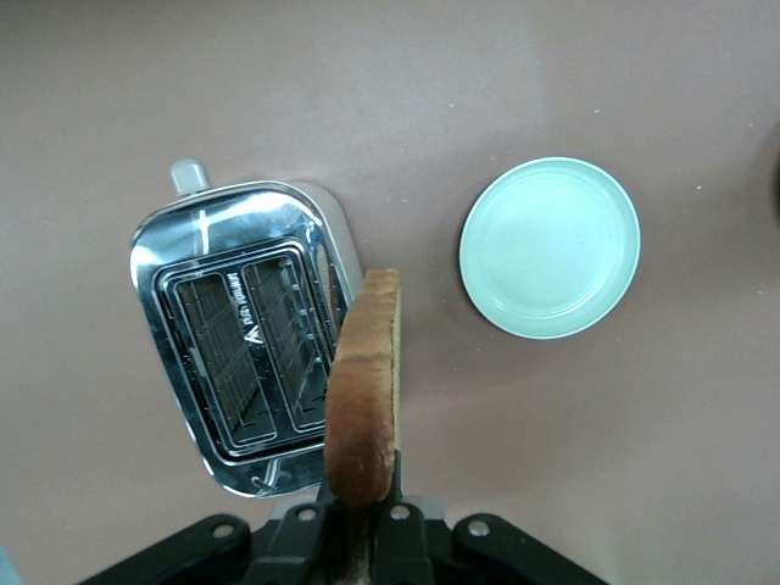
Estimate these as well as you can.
[request] How broad is the mint-green plate located at <551, 234>?
[reply] roughly 199 millimetres
[request] What distance is there between the silver toaster located at <245, 271> and the mint-green plate located at <551, 234>?
[reply] Roughly 341 millimetres.
[request] What's the camera depth reading for the silver toaster located at <245, 271>?
[reply] The camera is 340 millimetres from the silver toaster located at <245, 271>.
[request] What's the camera's distance to the mint-green plate located at <551, 234>?
[reply] It's roughly 524 millimetres from the lens.
